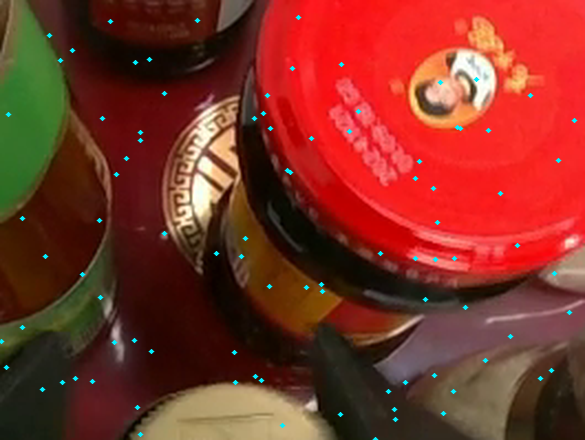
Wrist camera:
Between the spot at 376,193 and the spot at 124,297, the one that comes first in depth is the spot at 376,193.
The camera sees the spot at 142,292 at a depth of 26 centimetres.
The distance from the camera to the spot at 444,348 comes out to 27 centimetres.
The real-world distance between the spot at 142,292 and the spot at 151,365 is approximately 2 centimetres.
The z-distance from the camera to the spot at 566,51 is 15 centimetres.
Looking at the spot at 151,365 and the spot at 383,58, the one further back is the spot at 151,365.
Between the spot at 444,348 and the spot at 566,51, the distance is 14 centimetres.
